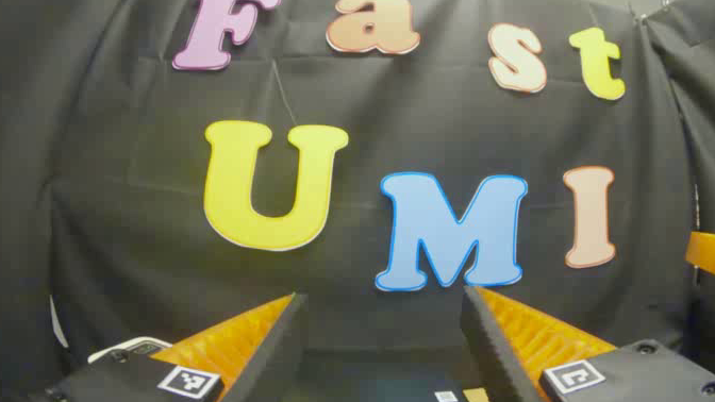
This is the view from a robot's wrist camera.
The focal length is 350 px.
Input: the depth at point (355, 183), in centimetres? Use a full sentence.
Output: The distance between the lens and point (355, 183) is 79.1 cm.
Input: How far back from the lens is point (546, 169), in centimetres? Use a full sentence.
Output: From the look of it, point (546, 169) is 79.2 cm from the camera.
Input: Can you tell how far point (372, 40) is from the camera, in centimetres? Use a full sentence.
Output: Point (372, 40) is at a depth of 83.2 cm.
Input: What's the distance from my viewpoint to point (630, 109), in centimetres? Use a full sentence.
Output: Point (630, 109) is at a depth of 81.3 cm.
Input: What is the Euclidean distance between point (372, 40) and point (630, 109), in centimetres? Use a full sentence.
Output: From point (372, 40) to point (630, 109) it is 88.0 cm.
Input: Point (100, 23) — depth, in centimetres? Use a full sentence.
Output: The range from the camera to point (100, 23) is 75.6 cm.
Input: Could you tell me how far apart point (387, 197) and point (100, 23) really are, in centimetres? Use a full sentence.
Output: The direct distance between point (387, 197) and point (100, 23) works out to 114.4 cm.
